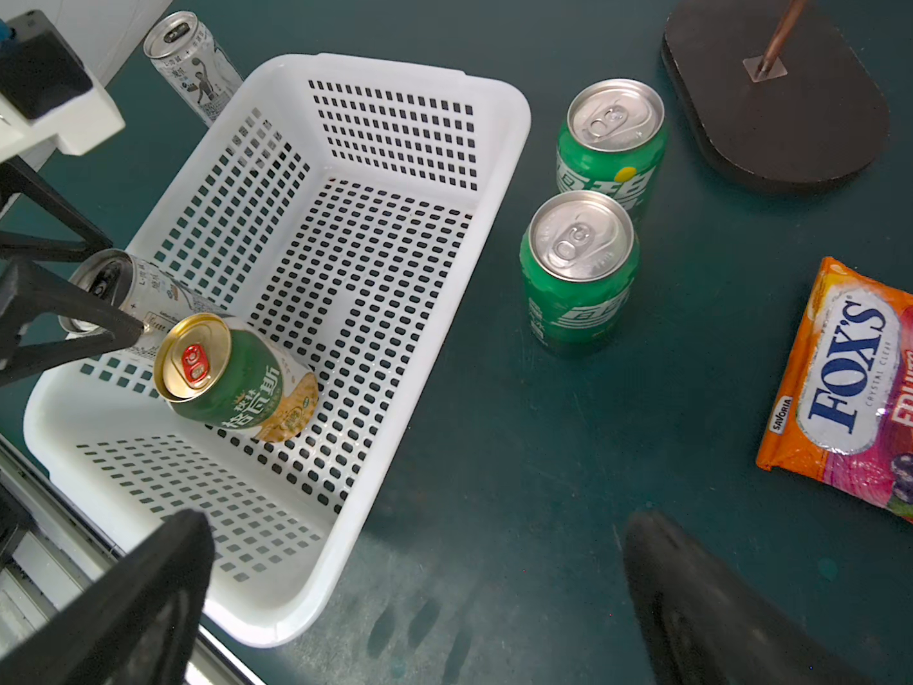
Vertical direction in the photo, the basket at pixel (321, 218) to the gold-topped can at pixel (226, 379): down.
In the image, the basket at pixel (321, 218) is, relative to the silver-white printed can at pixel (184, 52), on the right.
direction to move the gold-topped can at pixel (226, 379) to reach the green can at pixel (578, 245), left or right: right
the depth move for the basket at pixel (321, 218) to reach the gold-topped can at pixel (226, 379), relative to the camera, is closer
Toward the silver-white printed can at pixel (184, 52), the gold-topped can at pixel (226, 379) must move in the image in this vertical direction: up.
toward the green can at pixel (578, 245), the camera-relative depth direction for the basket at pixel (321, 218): closer
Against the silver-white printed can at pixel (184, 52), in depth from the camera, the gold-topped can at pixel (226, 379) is closer.
